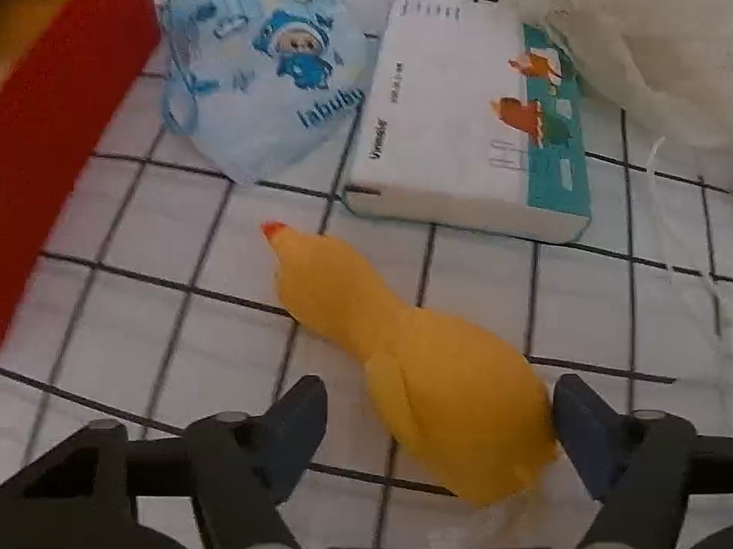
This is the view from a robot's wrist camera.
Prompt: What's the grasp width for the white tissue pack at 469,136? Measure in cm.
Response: 8.2

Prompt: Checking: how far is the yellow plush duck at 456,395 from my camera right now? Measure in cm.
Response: 13.9

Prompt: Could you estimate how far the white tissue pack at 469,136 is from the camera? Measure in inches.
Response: 8.1

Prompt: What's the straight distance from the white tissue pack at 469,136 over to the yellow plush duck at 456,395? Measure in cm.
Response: 10.1

